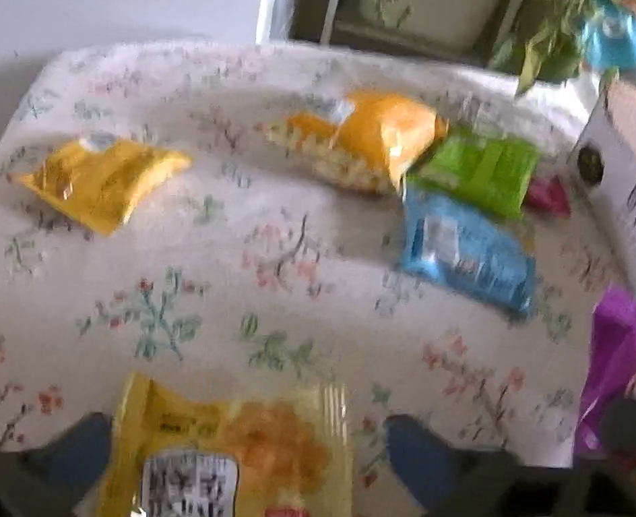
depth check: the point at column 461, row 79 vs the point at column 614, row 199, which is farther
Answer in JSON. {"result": "point at column 461, row 79"}
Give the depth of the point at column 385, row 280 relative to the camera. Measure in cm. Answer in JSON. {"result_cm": 23.6}
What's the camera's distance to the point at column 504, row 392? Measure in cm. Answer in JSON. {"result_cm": 20.6}
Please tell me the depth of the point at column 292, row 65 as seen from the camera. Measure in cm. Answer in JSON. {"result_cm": 40.8}
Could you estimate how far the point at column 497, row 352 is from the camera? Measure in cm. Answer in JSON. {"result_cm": 22.1}
